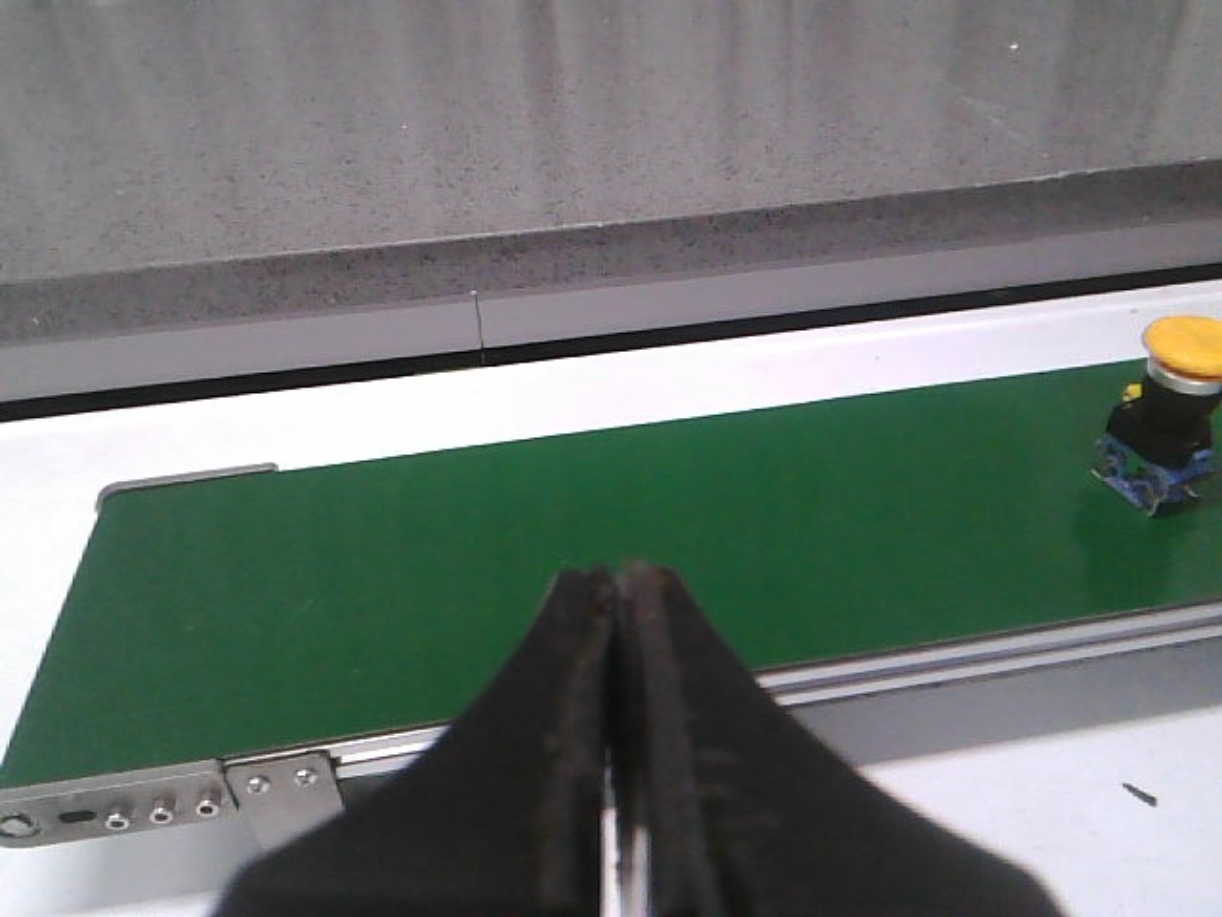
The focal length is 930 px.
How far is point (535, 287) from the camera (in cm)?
58.5
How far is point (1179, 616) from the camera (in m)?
0.351
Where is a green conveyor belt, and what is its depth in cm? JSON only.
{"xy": [256, 612], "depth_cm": 36.6}
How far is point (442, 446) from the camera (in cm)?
55.0
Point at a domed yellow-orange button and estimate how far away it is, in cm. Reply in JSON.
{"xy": [1186, 342], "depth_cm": 37.3}
